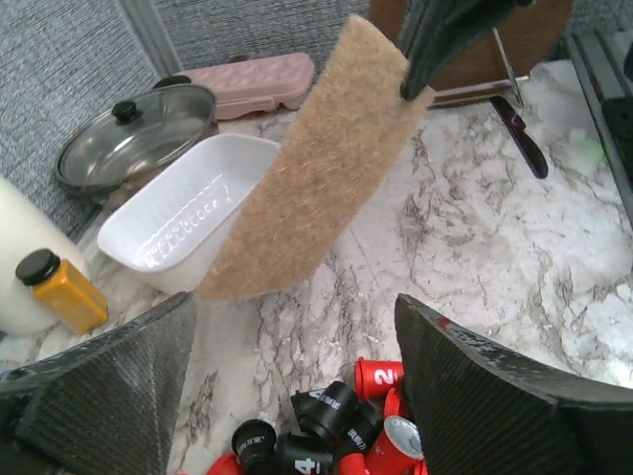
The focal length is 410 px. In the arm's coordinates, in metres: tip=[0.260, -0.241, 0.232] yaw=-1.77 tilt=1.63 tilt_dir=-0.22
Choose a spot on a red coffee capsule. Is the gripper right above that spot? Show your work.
Red coffee capsule: at (376, 377)
Where the gripper would land: (365, 465)
Offset right in the picture ≈ 0.017 m
Offset up in the picture ≈ 0.065 m
Picture right, in the arm's axes = (cos(yaw), sin(yaw)) = (cos(-1.77), sin(-1.77)) = (-0.198, -0.980)
Picture up, in the arm's axes = (-sin(yaw), cos(yaw)) = (0.980, -0.198)
Move = offset right * picture right + offset up * picture up = 0.017 * (-0.198, -0.980) + 0.065 * (0.980, -0.198) = (0.060, -0.030) m
New position = tip + move = (0.260, -0.241) + (0.060, -0.030) = (0.320, -0.271) m
Length of the move = sqrt(0.060^2 + (-0.030)^2) = 0.067 m
Lined up (within 0.02 m)? 0.067 >= 0.02, so no
